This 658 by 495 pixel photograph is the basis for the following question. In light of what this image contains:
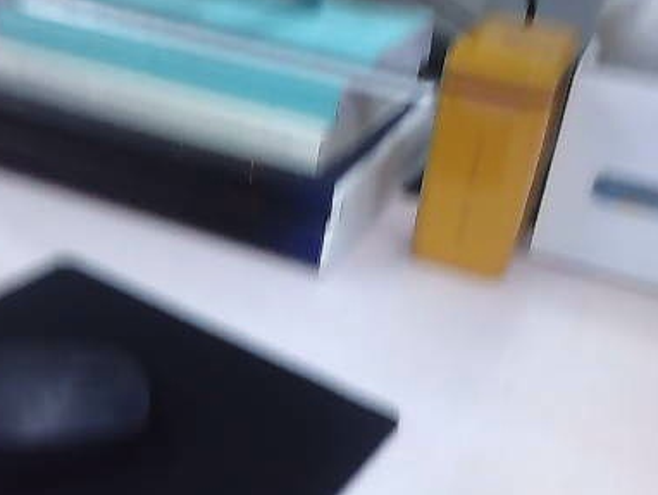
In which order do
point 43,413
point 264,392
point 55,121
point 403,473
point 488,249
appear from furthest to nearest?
point 55,121
point 488,249
point 264,392
point 403,473
point 43,413

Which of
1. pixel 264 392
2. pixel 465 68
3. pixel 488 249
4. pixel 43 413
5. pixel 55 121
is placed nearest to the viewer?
pixel 43 413

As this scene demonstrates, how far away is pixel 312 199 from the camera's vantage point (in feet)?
1.483

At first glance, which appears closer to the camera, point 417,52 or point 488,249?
point 488,249

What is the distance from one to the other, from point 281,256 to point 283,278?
0.020 metres

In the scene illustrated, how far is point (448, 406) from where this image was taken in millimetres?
367

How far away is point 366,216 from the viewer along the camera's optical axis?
0.498 meters

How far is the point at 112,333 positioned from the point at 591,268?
28.8 cm

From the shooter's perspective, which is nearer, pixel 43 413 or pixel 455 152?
pixel 43 413

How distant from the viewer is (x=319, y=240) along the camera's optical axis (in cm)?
45.2

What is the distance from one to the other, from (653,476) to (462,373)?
97 mm

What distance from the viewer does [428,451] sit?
339 millimetres

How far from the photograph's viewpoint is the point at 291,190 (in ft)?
1.494

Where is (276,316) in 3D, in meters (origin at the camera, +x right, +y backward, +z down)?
(-0.028, -0.415, 0.037)

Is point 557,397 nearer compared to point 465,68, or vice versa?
point 557,397

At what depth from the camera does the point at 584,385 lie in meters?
0.390

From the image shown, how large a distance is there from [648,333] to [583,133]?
0.118 metres

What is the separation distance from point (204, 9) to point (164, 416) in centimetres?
32.5

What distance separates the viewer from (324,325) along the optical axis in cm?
41.3

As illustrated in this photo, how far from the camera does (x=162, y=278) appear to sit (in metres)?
0.436

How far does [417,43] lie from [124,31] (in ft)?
0.674

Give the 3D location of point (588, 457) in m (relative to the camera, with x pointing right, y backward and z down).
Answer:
(0.115, -0.346, 0.093)

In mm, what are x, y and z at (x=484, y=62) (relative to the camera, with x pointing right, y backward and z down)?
(81, -415, -95)
